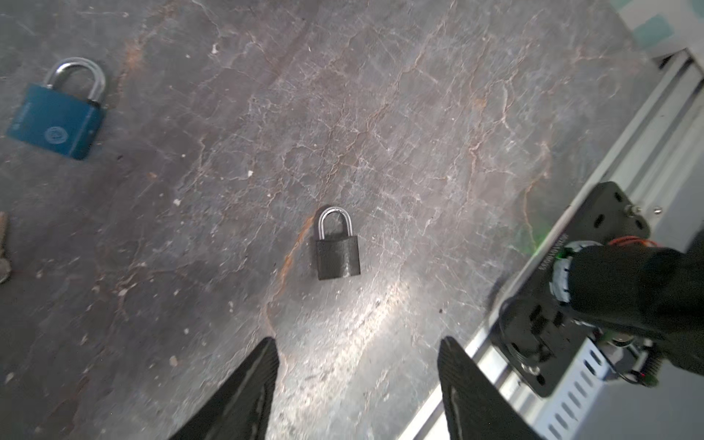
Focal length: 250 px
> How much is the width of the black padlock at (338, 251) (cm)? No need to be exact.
3cm
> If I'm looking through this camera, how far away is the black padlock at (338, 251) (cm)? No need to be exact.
18cm
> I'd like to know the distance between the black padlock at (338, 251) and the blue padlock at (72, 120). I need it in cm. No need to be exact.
19cm
